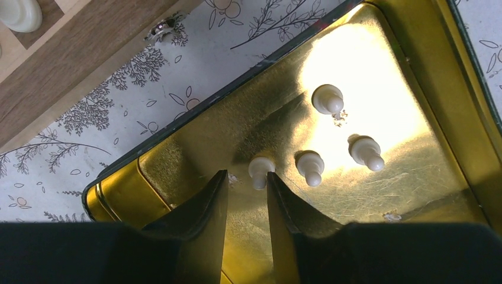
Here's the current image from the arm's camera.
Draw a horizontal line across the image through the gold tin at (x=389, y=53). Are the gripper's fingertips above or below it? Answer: below
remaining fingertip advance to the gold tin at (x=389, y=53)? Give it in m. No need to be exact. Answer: 0.04 m
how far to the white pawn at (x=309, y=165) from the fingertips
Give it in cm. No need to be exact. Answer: 4 cm
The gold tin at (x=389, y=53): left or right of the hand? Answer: right
